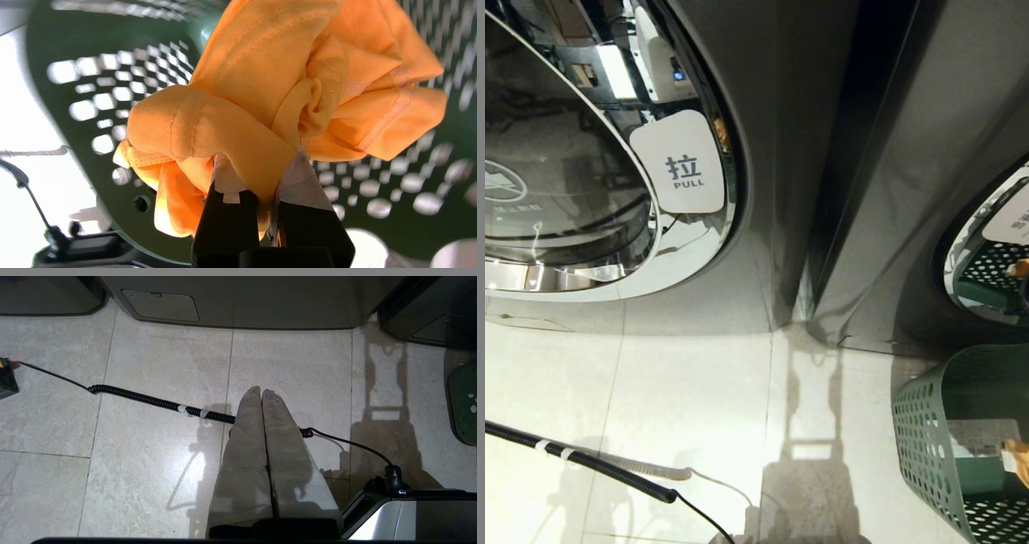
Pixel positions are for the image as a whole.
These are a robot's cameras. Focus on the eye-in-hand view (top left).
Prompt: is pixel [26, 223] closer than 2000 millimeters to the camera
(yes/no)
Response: Yes.

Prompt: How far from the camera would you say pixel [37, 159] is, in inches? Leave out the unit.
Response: 27

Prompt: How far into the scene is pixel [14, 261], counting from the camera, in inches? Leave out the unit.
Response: 35

